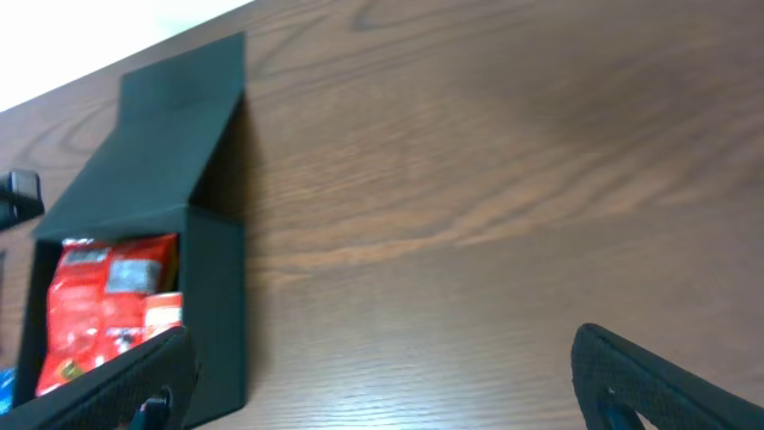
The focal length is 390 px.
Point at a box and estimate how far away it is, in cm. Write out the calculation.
Pixel: (128, 198)
Opposite edges: (35, 229), (242, 229)
Span in pixels = 242 − 35 = 207 px
Physical span ≈ 21.1 cm
Distance = focal length × physical span / span in pixels = 390 × 21.1 / 207 = 39.8 cm
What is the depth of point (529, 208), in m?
0.320
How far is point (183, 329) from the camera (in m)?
0.092
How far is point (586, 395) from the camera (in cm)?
8.9
